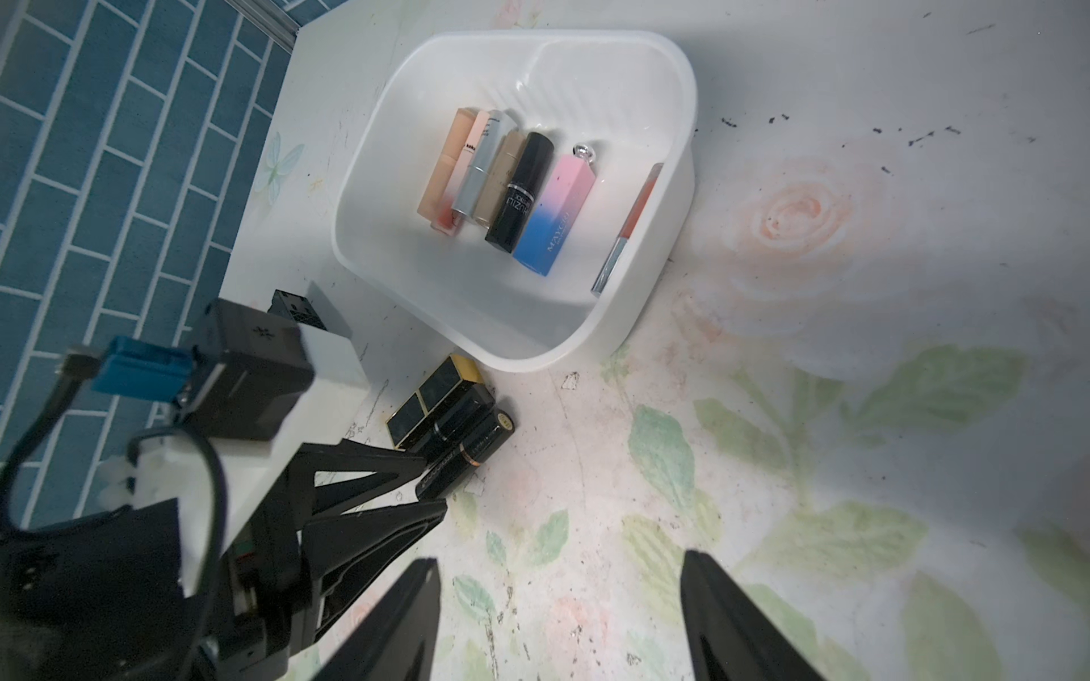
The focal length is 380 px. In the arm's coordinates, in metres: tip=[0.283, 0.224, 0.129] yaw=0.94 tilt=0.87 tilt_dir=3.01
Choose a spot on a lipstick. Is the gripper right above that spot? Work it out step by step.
Lipstick: at (531, 168)
Where the gripper would land: (669, 519)
Offset right in the picture ~ -0.069 m
Offset up in the picture ~ 0.205 m
Picture right, in the arm's axes = (cos(yaw), sin(yaw)) = (cos(0.94), sin(0.94)) = (0.590, 0.808)
Picture up, in the arm's axes = (-sin(yaw), cos(yaw)) = (-0.808, 0.590)
Move = offset right * picture right + offset up * picture up = -0.069 * (0.590, 0.808) + 0.205 * (-0.808, 0.590) = (-0.206, 0.065) m
Goal = tip + move = (0.283, 0.224) + (-0.206, 0.065) = (0.077, 0.289) m
Length of the move = sqrt((-0.206)**2 + 0.065**2) = 0.216 m
Lined up (within 0.02 m)? 0.216 >= 0.02, so no
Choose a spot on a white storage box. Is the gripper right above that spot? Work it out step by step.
White storage box: at (603, 88)
Where the gripper would land: (669, 519)
Offset right in the picture ~ -0.010 m
Offset up in the picture ~ 0.223 m
Picture right, in the arm's axes = (cos(yaw), sin(yaw)) = (cos(0.94), sin(0.94)) = (0.590, 0.808)
Picture up, in the arm's axes = (-sin(yaw), cos(yaw)) = (-0.808, 0.590)
Move = offset right * picture right + offset up * picture up = -0.010 * (0.590, 0.808) + 0.223 * (-0.808, 0.590) = (-0.186, 0.123) m
Goal = tip + move = (0.283, 0.224) + (-0.186, 0.123) = (0.097, 0.347) m
Length of the move = sqrt((-0.186)**2 + 0.123**2) = 0.223 m
Lined up (within 0.02 m)? 0.223 >= 0.02, so no
